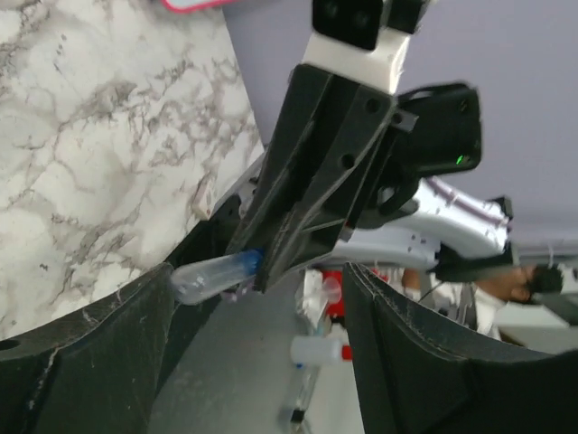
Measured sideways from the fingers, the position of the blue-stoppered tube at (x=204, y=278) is 1.9 cm to the left.
